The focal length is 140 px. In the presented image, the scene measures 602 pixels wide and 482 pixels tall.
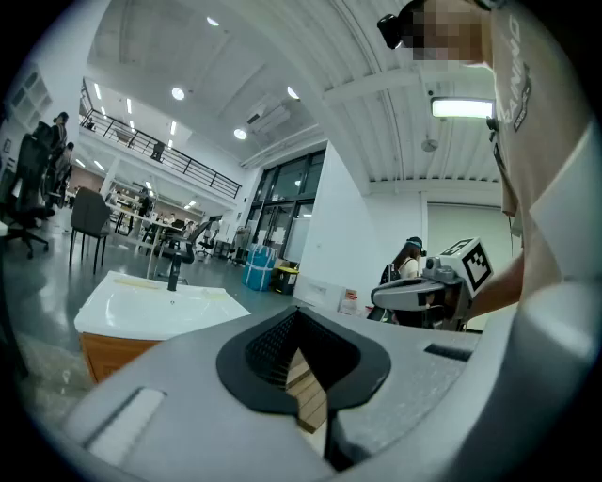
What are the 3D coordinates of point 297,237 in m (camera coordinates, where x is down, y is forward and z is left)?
(-0.016, 3.943, 0.024)

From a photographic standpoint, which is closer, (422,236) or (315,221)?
(422,236)

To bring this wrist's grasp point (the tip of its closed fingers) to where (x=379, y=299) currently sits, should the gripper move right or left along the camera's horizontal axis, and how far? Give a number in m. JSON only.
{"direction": "right", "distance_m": 0.106}

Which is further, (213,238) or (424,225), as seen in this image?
(213,238)

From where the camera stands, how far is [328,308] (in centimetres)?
239.8

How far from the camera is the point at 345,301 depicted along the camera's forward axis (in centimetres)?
204.1

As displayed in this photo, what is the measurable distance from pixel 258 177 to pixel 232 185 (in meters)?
1.37

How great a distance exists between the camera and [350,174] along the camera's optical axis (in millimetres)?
2248

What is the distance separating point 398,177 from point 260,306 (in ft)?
10.67

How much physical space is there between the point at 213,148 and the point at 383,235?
7.22 meters

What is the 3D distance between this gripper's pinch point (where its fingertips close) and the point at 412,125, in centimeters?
229.1

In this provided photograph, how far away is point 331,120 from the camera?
135.3 cm

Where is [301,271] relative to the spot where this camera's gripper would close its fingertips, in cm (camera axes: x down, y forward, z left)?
(70.0, 304.5, -5.7)

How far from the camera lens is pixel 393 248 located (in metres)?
2.19

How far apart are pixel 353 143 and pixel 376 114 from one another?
1.793ft

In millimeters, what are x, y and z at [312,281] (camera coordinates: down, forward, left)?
(888, 2805, -288)

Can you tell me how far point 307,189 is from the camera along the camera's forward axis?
14.127 feet

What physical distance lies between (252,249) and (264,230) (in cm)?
208.8

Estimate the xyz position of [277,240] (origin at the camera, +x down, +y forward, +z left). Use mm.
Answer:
(70, 4343, 635)

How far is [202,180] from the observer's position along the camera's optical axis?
509.0 cm

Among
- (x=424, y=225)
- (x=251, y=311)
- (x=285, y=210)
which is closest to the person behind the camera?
(x=251, y=311)

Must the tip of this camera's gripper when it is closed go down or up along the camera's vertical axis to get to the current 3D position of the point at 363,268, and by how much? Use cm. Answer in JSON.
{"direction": "down", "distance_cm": 50.0}

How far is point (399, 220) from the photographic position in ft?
7.29

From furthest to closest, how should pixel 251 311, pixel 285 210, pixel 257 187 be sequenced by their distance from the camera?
pixel 257 187
pixel 285 210
pixel 251 311

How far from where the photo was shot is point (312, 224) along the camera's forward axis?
3.35 metres

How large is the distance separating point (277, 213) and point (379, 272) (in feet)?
11.55
